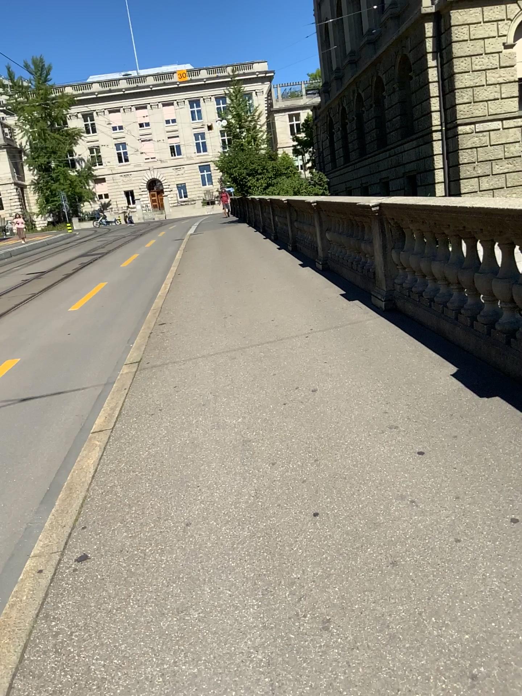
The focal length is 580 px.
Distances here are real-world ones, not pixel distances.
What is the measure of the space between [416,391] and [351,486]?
1.18 metres

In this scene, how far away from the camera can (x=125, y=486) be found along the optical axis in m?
3.06

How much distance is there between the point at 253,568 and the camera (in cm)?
223

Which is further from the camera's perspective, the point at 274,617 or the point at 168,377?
the point at 168,377

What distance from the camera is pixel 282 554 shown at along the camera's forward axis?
89.8 inches

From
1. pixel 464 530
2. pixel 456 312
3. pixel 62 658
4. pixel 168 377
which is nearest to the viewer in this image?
pixel 62 658

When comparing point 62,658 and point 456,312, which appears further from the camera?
point 456,312

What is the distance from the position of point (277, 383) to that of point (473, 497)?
1.99 meters

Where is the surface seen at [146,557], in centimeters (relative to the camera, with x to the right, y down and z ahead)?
(-48, 88, 241)

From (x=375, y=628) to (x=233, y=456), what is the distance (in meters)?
1.48

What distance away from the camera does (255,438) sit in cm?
339

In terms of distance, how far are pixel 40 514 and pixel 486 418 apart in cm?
247

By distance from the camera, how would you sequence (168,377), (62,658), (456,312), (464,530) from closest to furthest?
(62,658) → (464,530) → (456,312) → (168,377)

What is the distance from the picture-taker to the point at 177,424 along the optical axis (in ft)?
12.4

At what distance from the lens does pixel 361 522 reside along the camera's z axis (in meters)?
2.39

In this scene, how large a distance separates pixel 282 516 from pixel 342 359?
216 cm

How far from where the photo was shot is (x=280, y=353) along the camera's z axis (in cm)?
491

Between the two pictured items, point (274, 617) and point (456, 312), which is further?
point (456, 312)

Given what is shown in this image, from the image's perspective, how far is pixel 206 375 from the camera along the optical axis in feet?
15.2

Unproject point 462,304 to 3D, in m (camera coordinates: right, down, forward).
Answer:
(1.46, -0.30, 4.23)

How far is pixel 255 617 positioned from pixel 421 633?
0.55m

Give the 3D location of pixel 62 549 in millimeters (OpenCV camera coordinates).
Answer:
(-891, 907, 2590)

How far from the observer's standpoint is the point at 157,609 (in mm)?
2092
